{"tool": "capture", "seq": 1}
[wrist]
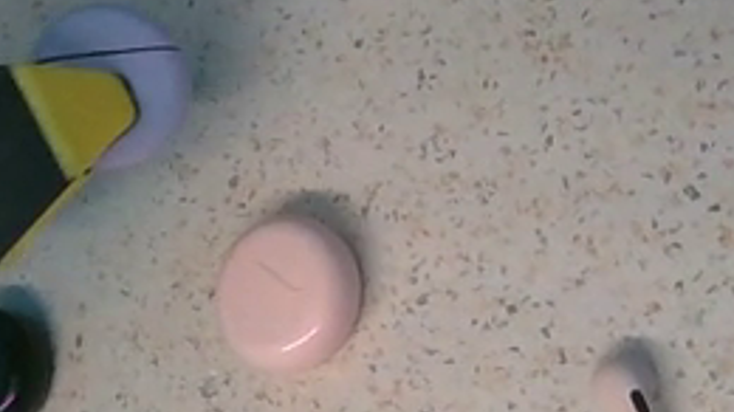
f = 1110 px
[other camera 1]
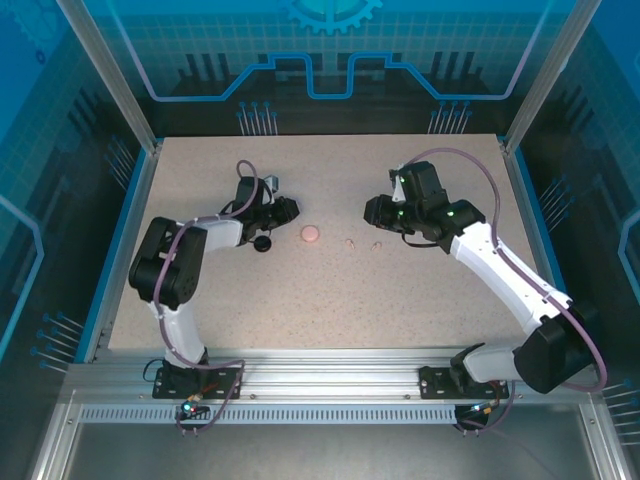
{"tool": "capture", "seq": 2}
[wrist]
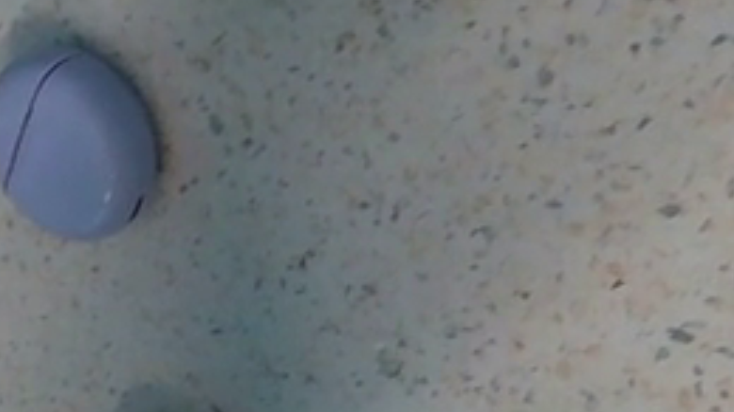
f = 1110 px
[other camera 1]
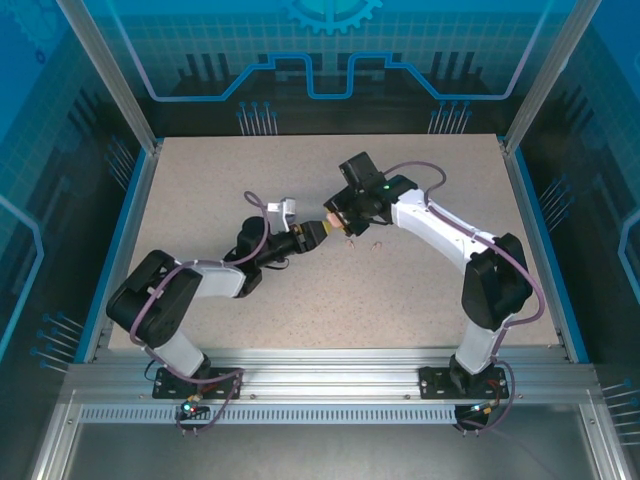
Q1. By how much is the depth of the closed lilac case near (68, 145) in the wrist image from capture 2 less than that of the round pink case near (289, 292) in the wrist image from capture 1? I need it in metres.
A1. 0.068 m

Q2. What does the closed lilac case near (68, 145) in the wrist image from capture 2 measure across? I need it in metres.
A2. 0.048 m

